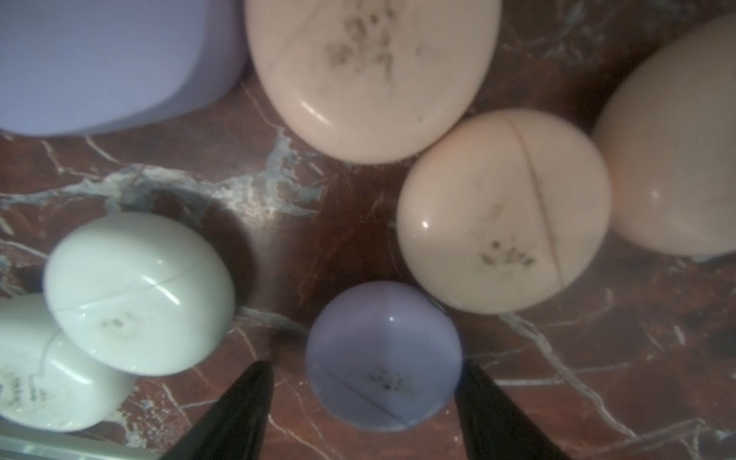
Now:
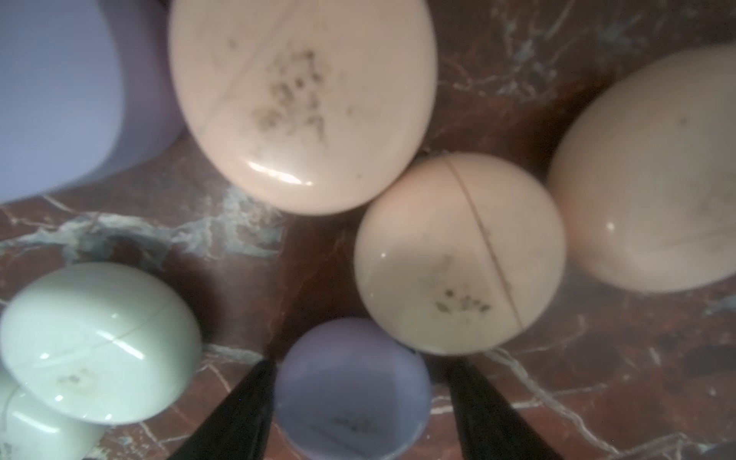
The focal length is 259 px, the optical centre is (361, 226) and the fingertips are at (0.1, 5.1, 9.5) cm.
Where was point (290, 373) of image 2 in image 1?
[324, 331]
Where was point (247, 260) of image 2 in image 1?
[285, 219]
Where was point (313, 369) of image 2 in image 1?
[349, 325]
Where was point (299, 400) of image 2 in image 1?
[333, 357]
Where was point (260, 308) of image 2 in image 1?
[293, 270]
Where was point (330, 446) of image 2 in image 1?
[361, 405]
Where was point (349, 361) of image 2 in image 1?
[386, 318]
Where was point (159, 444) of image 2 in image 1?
[179, 409]
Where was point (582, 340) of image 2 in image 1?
[608, 315]
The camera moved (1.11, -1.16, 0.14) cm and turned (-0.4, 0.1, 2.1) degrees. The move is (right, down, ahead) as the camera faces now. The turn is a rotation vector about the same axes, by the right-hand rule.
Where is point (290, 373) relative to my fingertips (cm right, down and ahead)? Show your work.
Match in image 1: (324, 331)
Lens distortion: small
Corrected for the turn = (324, 331) rotated by (0.4, -0.1, -2.1) degrees = (327, 330)
Disparity in y = 330 − 373 = -43 px
Pixels from centre = 330 − 226 = 104 px
Depth = (focal length × move down − pixels from centre × move ahead) ÷ disparity = (259 × (-1.16) − 104 × 0.14) ÷ (-43) = (-300.44 − 14.56) ÷ (-43) = -315 ÷ (-43) = 7.3 cm
Right of the camera ≈ -2.0 cm
Down from the camera ≈ 3.9 cm
Offset = (right, down, depth) − fingertips = (-2.0, 3.9, 7.3) − (0.1, 5.1, 9.5) = (-2.1, -1.2, -2.2) cm
Between the fingers? no
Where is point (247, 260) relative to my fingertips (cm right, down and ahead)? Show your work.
Match in image 1: (285, 219)
Lens distortion: small
Corrected for the turn = (285, 219) rotated by (0.4, -0.1, -2.1) degrees = (284, 220)
Disparity in y = 220 − 260 = -40 px
Pixels from centre = 220 − 226 = -6 px
Depth = (focal length × move down − pixels from centre × move ahead) ÷ disparity = (259 × (-1.16) − (-6) × 0.14) ÷ (-40) = (-300.44 − (-0.84)) ÷ (-40) = -299.6 ÷ (-40) = 7.5 cm
Right of the camera = (x − centre x) × depth ÷ focal length = (247 − 361) × 7.5 ÷ 259 = -3.3 cm
Down from the camera = (y − centre y) × depth ÷ focal length = (260 − 226) × 7.5 ÷ 259 = 1.0 cm
Offset = (right, down, depth) − fingertips = (-3.3, 1.0, 7.5) − (0.1, 5.1, 9.5) = (-3.4, -4.1, -2.0) cm
Between the fingers? no
